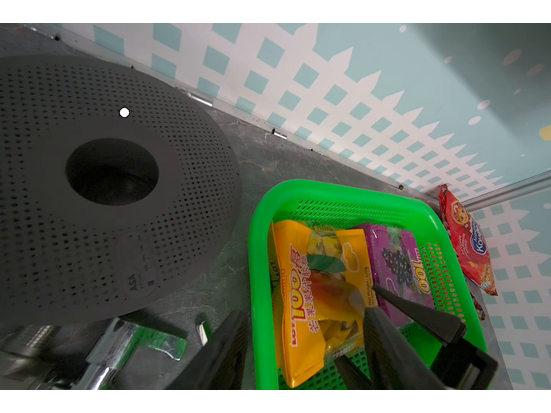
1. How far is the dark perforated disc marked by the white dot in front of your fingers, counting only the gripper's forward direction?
Estimated 140 mm.
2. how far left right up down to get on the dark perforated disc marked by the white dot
156 mm to the left and 67 mm up in the gripper frame.
